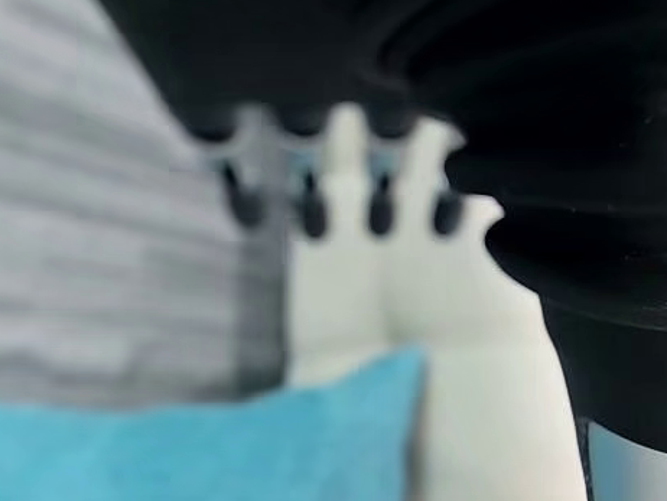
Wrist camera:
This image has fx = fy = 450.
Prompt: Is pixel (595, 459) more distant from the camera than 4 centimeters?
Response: yes

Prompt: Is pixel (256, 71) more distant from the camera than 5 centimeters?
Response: yes

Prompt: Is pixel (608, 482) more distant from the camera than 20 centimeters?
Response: no

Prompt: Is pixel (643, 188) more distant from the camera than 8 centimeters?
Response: no

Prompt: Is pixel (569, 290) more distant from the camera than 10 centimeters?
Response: no

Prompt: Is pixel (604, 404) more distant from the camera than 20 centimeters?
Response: no

